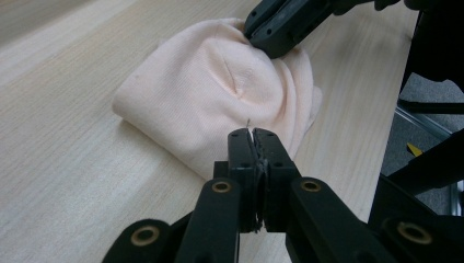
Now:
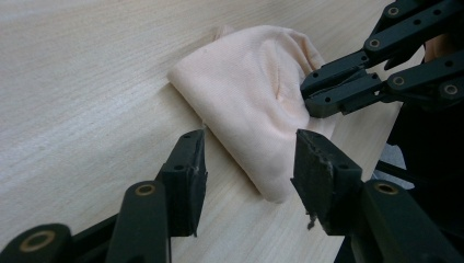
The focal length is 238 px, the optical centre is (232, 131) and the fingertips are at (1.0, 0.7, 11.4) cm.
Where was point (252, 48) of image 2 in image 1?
[189, 53]
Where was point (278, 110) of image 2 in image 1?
[236, 106]
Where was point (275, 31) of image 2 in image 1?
[211, 25]
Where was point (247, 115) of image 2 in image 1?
[204, 127]
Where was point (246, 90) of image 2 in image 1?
[195, 100]
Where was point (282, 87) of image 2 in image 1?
[237, 78]
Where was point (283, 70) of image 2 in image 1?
[231, 60]
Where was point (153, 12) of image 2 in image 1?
[91, 54]
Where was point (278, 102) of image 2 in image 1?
[236, 97]
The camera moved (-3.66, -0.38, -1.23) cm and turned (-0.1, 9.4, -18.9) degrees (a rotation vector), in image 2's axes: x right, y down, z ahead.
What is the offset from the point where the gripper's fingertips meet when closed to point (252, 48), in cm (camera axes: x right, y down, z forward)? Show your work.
Match in image 1: (189, 53)
Lens distortion: small
Corrected for the turn = (189, 53) rotated by (0.1, -9.4, 18.9) degrees = (177, 33)
Shift in x = 177 - 252 = -75 px
Pixels from centre = 177 - 232 = -55 px
Depth = (focal length * move right - pixels from centre * move ahead) / shift = (238 * (-3.66) - (-55) * (-1.23)) / (-75) = (-871.08 - 67.65) / (-75) = -938.73 / (-75) = 12.5 cm
Right of the camera = (x - centre x) * depth / focal length = (252 - 232) * 12.5 / 238 = 1.1 cm
Down from the camera = (y - centre y) * depth / focal length = (48 - 131) * 12.5 / 238 = -4.4 cm
Offset = (right, down, depth) - fingertips = (1.1, -4.4, 12.5) - (1.0, 0.7, 11.4) = (0.1, -5.1, 1.1) cm
If I closed now, would that point be between the fingertips? no
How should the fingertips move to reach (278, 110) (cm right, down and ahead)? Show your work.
Match in image 1: (236, 106)
Lens distortion: small
Corrected for the turn = (236, 106) rotated by (0.1, -9.4, 18.9) degrees = (205, 102)
Shift in x = 205 - 278 = -73 px
Pixels from centre = 205 - 232 = -27 px
Depth = (focal length * move right - pixels from centre * move ahead) / shift = (238 * (-3.66) - (-27) * (-1.23)) / (-73) = (-871.08 - 33.21) / (-73) = -904.29 / (-73) = 12.4 cm
Right of the camera = (x - centre x) * depth / focal length = (278 - 232) * 12.4 / 238 = 2.4 cm
Down from the camera = (y - centre y) * depth / focal length = (110 - 131) * 12.4 / 238 = -1.1 cm
Offset = (right, down, depth) - fingertips = (2.4, -1.1, 12.4) - (1.0, 0.7, 11.4) = (1.4, -1.8, 1.0) cm
If I closed now, would that point be between the fingertips? no
